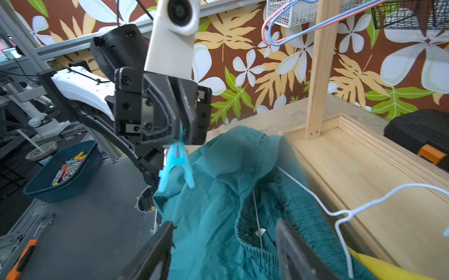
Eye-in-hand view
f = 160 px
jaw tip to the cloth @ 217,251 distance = 14.5 centimeters.
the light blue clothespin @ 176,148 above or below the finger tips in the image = Above.
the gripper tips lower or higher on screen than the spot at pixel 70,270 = Higher.
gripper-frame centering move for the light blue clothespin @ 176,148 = Left 3.8 centimeters, up 2.6 centimeters.
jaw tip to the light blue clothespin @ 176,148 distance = 6.5 centimeters.
